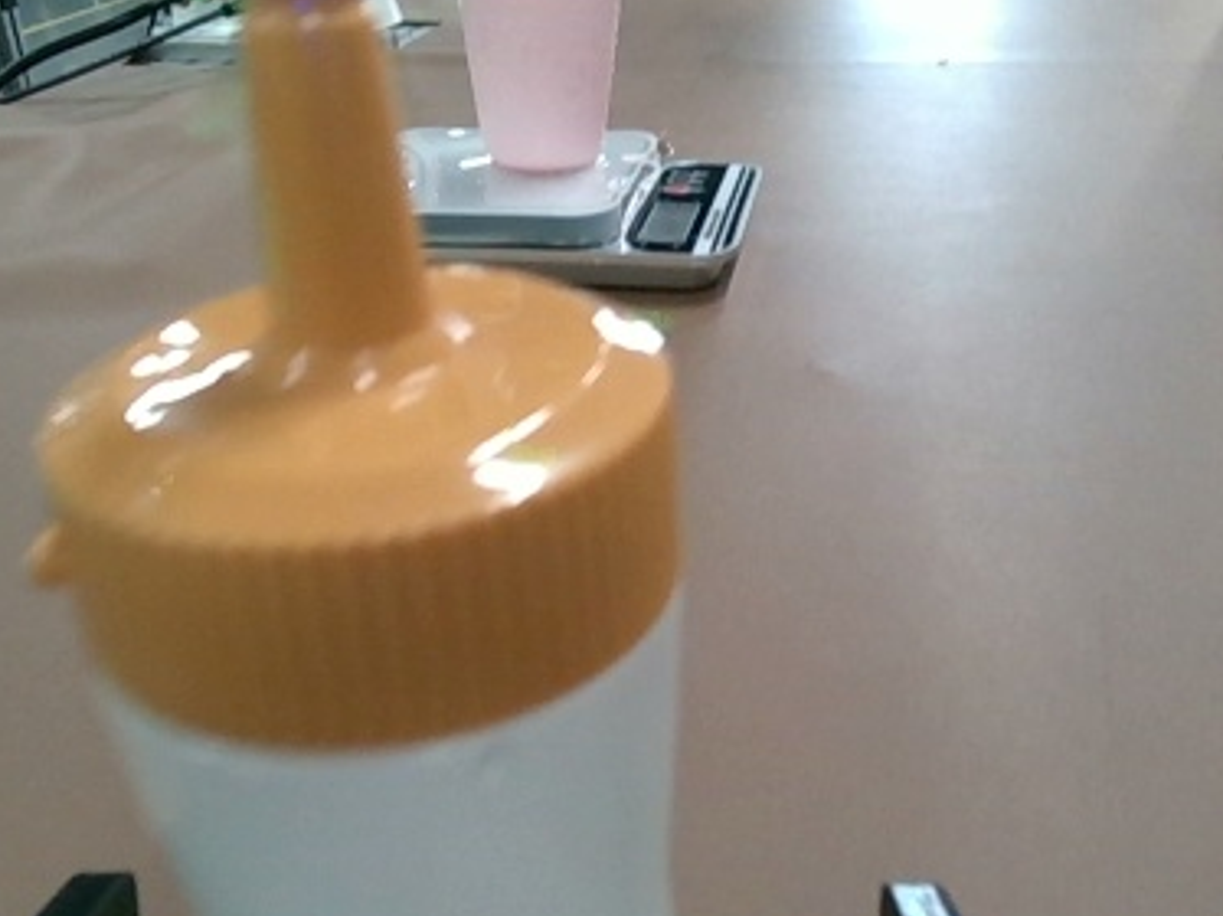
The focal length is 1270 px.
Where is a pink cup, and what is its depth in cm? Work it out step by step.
Location: (541, 24)
Edges: (472, 70), (613, 70)
Apparent size = 613 − 472 = 141 px
Real size ≈ 6.4 cm
Distance from the camera = focal length × real size ÷ apparent size = 1270 × 6.4 ÷ 141 = 57.6 cm
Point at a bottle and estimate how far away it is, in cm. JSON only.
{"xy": [358, 541], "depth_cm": 8.4}
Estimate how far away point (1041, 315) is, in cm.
51.5
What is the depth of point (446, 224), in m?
0.554
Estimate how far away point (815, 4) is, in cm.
120.1
